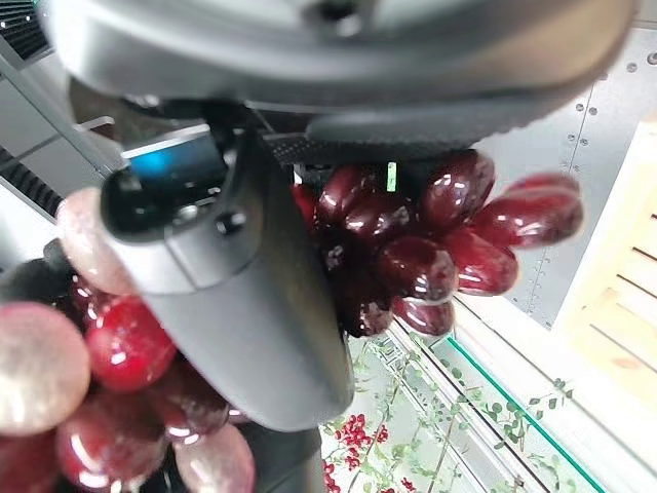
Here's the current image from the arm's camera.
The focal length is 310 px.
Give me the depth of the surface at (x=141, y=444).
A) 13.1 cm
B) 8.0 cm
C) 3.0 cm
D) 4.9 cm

B

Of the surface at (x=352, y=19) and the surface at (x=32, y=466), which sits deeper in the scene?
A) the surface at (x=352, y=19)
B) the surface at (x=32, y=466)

B

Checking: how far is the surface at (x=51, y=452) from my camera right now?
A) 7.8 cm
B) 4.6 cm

A

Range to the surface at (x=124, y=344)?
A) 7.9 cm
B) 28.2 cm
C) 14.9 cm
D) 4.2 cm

A

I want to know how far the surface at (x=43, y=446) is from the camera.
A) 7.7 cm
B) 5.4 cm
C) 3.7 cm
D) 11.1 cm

A

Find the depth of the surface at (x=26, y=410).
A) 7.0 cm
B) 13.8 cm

A

